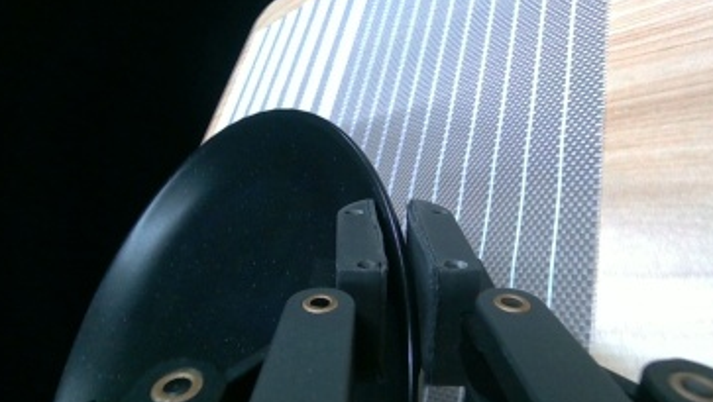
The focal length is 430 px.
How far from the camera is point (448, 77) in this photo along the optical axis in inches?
8.23

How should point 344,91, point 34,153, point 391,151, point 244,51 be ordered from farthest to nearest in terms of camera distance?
point 34,153 → point 244,51 → point 344,91 → point 391,151

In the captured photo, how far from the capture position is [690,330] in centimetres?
10.8

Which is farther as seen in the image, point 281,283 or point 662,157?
point 281,283

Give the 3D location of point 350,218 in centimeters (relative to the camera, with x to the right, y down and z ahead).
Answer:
(-0.1, 0.4, 9.7)

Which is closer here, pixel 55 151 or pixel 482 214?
pixel 482 214

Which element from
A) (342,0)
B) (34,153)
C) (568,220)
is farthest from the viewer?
(34,153)

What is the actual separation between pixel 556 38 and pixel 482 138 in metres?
0.051

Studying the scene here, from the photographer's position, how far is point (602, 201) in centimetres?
13.7

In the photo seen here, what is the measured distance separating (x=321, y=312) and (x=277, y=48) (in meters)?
0.335

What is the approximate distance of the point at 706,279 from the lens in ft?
0.363

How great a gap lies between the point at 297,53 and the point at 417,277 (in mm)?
284

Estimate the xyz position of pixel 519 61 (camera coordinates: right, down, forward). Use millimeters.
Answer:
(70, -60, 184)

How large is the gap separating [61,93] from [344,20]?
0.376 meters

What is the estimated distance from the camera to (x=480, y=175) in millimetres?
172

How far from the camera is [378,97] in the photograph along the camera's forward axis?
0.786ft

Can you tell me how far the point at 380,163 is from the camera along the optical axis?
0.215 m

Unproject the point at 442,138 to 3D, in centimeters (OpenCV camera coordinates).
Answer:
(3.9, -2.8, 19.4)

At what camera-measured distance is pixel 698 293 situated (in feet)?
0.363

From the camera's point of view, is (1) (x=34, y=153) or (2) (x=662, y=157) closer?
(2) (x=662, y=157)

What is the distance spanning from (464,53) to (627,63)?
0.248 ft

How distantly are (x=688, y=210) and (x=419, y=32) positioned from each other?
16.6 cm

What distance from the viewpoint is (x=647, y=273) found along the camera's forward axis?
4.72 inches
